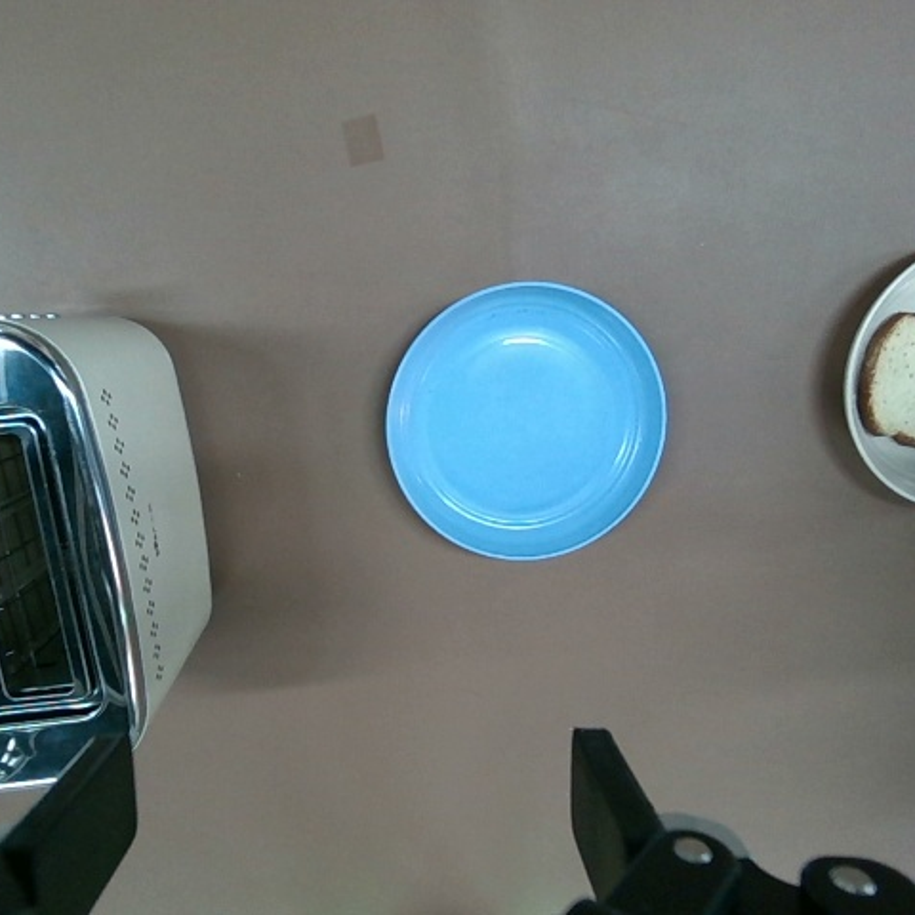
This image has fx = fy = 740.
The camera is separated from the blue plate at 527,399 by 535 mm.
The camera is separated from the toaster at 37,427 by 353 mm.
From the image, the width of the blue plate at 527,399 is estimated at 201 mm.
